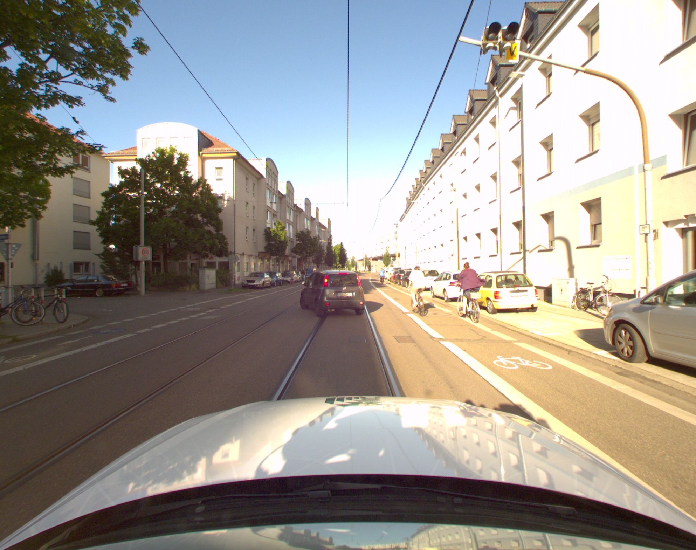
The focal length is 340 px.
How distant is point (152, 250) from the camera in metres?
23.5

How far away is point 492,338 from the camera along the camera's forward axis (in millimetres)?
7771

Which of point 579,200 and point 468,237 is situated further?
point 468,237

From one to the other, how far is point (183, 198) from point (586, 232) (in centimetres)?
2677

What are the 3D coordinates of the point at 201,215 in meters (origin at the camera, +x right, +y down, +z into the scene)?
(-12.31, -4.95, 28.52)

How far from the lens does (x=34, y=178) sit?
27.5 ft

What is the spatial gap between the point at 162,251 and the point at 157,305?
1466cm

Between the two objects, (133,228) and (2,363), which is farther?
(133,228)

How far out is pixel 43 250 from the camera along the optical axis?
1241 inches

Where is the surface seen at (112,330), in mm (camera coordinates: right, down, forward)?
(-6211, 1435, 9015)

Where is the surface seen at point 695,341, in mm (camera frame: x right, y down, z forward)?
(4596, 866, 4502)

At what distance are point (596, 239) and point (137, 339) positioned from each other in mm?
14176

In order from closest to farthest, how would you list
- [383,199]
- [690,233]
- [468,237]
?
1. [690,233]
2. [383,199]
3. [468,237]

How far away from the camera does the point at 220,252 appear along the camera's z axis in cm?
2924

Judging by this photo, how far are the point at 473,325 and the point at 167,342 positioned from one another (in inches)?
303

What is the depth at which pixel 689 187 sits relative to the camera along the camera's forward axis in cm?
809

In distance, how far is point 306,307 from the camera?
13.1 m

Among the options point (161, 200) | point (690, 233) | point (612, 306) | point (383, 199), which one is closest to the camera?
point (612, 306)

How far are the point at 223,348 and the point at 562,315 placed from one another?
976 centimetres

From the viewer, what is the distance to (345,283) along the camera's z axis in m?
11.1

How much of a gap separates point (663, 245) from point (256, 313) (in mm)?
12248

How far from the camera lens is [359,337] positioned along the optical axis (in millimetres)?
7625

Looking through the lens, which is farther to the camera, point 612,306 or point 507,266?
point 507,266
